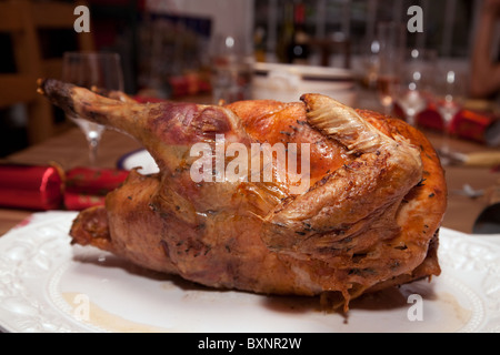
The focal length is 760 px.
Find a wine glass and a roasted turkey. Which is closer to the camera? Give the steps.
Wine glass: at (92, 79), depth ≈ 114.8 cm
Roasted turkey: at (269, 215), depth ≈ 77.0 cm
Compare the depths: 77.0 < 114.8
Closer to the camera: roasted turkey
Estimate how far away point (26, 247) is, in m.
0.884
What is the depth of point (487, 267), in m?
0.876
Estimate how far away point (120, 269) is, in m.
0.880
